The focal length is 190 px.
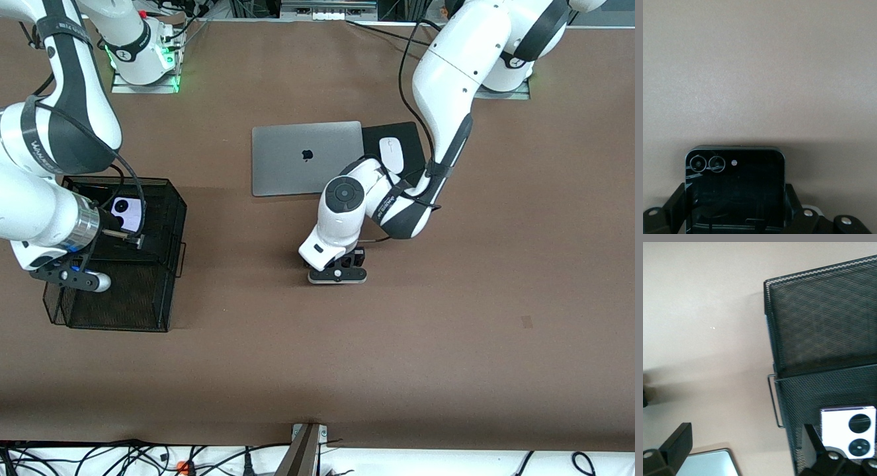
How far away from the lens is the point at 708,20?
0.489ft

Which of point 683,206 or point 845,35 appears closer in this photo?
point 683,206

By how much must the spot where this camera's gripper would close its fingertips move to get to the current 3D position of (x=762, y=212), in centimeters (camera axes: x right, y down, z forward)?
(2.2, 0.3, -3.1)

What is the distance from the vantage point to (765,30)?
0.153 metres

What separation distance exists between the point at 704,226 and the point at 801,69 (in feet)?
0.453

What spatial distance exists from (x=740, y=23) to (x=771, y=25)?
26 millimetres

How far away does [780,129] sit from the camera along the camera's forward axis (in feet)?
0.501

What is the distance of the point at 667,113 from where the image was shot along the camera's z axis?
14.5 centimetres

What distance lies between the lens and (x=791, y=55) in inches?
6.11

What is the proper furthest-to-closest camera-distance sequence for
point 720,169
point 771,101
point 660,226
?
1. point 771,101
2. point 720,169
3. point 660,226

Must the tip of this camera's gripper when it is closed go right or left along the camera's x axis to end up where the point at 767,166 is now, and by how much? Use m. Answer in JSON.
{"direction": "right", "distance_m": 0.026}

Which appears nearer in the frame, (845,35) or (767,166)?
(767,166)

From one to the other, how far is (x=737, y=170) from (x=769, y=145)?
3.5 cm

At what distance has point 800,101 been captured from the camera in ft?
0.509

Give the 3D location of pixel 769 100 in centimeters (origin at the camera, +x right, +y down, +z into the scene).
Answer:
(0.8, -1.3, 15.2)

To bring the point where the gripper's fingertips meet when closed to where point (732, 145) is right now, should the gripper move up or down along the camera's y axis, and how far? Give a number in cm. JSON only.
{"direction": "up", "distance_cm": 4.2}

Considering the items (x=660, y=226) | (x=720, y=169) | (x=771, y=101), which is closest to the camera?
(x=660, y=226)

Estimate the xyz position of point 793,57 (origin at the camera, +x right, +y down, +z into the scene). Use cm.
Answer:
(2.7, -4.8, 15.5)

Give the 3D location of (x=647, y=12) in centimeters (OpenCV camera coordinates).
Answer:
(-9.0, -8.3, 14.5)

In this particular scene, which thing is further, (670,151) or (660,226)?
(670,151)

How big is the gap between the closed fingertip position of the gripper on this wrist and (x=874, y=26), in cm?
18.1

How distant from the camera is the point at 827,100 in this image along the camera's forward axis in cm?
15.7

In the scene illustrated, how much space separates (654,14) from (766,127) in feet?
0.416

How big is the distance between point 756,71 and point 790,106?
3.9cm

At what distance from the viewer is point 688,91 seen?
0.147m

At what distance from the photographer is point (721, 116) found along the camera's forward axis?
148mm
